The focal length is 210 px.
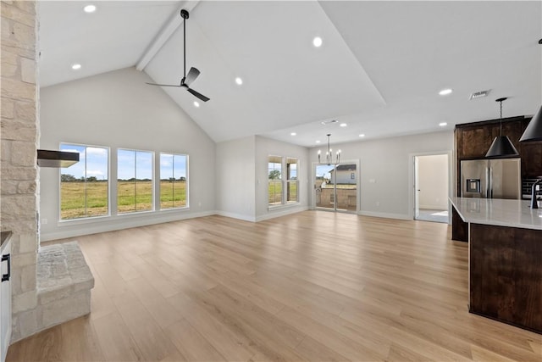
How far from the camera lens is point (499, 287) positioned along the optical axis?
192 centimetres

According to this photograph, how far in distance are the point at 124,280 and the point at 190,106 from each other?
16.8 ft

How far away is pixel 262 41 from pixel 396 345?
13.9ft

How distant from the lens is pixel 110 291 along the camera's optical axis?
244 centimetres

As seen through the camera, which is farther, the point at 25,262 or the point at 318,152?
the point at 318,152

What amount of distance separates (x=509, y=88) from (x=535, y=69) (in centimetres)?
50

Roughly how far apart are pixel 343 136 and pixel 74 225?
7485 millimetres

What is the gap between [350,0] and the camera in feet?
7.26

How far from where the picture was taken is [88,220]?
4.96 m

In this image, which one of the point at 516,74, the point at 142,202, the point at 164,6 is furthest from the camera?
the point at 142,202

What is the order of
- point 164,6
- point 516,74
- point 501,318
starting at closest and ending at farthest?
1. point 501,318
2. point 516,74
3. point 164,6

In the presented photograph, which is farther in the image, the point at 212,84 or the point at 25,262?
the point at 212,84

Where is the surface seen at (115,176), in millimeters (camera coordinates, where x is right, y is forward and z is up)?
(-4033, 5426, 110)

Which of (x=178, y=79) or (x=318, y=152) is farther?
(x=318, y=152)

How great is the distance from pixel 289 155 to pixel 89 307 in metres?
6.79

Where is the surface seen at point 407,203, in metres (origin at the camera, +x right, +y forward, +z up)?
(4.27, 6.53, -0.69)

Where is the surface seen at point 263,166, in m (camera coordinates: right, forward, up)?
(-0.24, 6.87, 0.47)

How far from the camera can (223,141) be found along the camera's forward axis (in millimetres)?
7379

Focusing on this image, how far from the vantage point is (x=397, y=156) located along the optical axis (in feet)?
22.2

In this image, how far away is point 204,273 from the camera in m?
2.89

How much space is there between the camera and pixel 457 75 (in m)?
2.92

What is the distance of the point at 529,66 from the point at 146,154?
7694 mm
